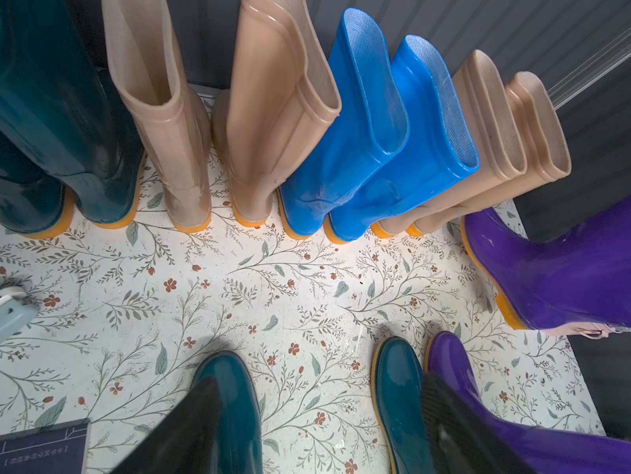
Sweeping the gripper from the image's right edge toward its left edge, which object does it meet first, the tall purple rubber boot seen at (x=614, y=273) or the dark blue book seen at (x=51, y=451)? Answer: the tall purple rubber boot
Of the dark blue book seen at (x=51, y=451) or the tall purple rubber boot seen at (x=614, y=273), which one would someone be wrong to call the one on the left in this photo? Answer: the tall purple rubber boot
